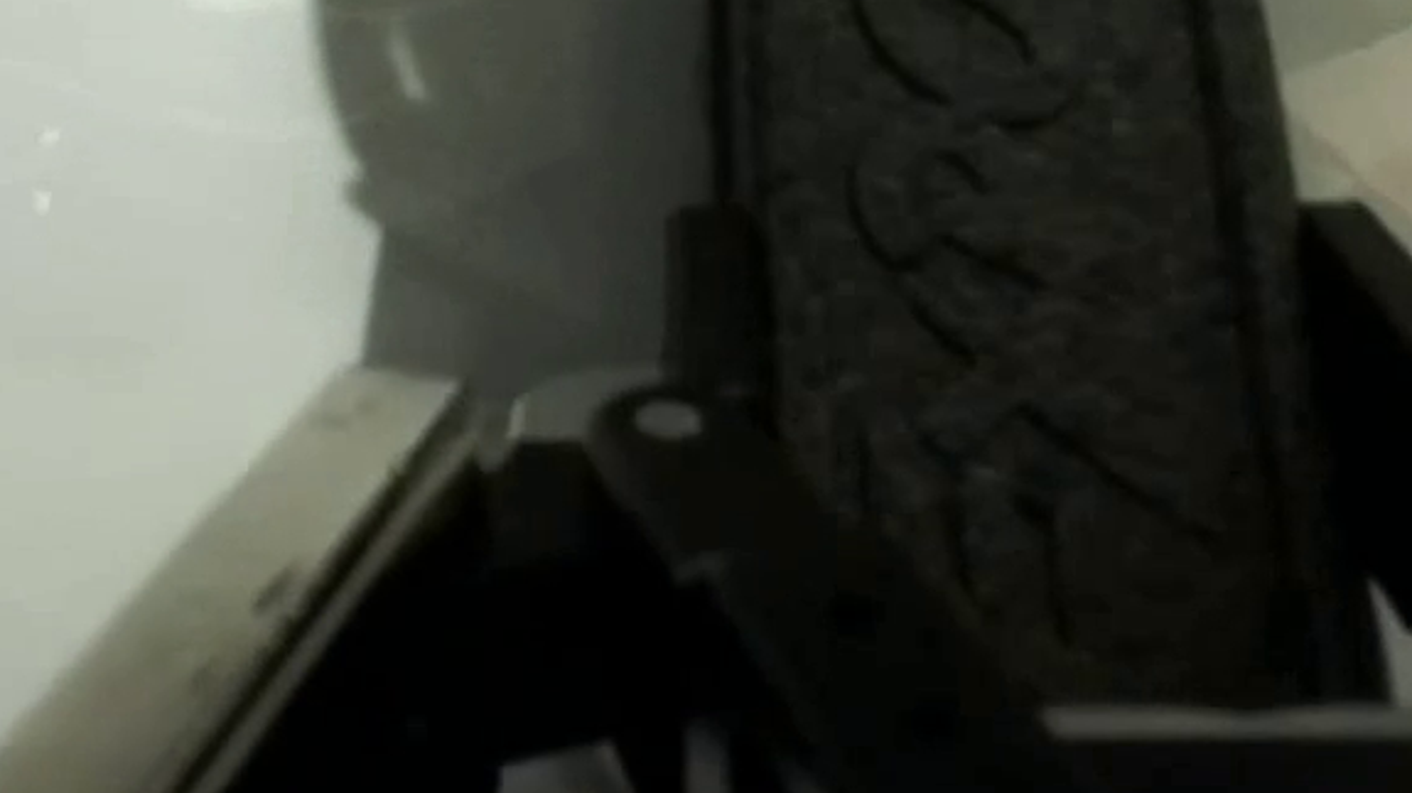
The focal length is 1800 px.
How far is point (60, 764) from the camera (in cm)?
9.0
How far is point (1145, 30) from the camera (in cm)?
16.4
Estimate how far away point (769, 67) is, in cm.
16.1
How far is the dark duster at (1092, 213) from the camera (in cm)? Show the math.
Actual size: about 4.6 cm
Edges: (762, 271), (1289, 180)
Size in the image = sqrt((1289 - 762)^2 + (271 - 180)^2) = 535 px
Distance = focal length * actual size / size in the image = 1800 * 4.6 / 535 = 15.5 cm
